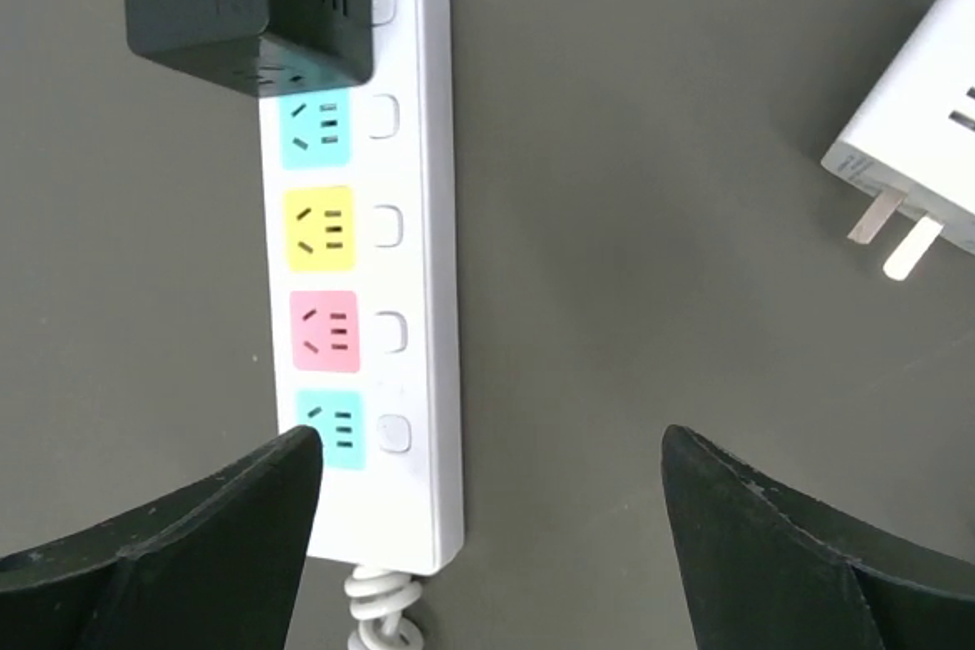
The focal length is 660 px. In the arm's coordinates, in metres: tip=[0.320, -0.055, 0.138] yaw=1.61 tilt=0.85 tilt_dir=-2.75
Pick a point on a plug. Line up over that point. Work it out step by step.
Plug: at (263, 19)
Going straight down, the gripper lands at: (608, 373)
Offset right in the picture ~ -0.087 m
Offset up in the picture ~ 0.115 m
Picture right, in the arm's axes = (cos(yaw), sin(yaw)) = (cos(1.61), sin(1.61)) = (-0.039, 0.999)
Picture up, in the arm's axes = (-sin(yaw), cos(yaw)) = (-0.999, -0.039)
Move = offset right * picture right + offset up * picture up = -0.087 * (-0.039, 0.999) + 0.115 * (-0.999, -0.039) = (-0.111, -0.091) m
Target = tip + move = (0.320, -0.055) + (-0.111, -0.091) = (0.209, -0.146) m
Length of the move = sqrt((-0.111)**2 + (-0.091)**2) = 0.144 m
Lined up before moving (within 0.02 m)? 0.144 >= 0.02, so no
